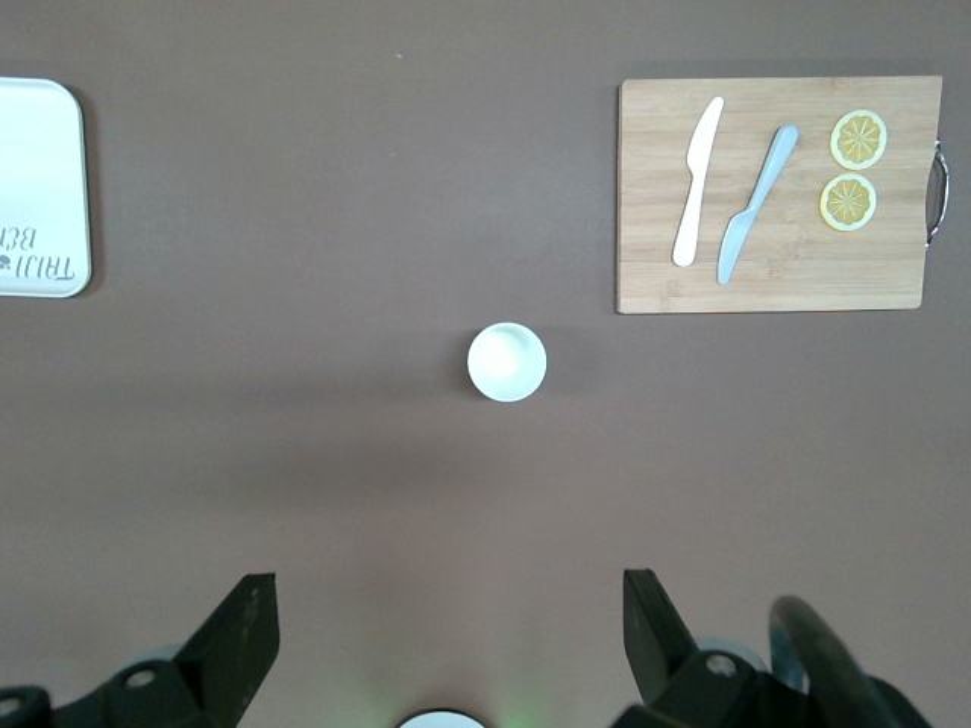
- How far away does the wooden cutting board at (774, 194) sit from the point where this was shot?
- around 616 mm
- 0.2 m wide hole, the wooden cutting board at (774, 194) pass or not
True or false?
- false
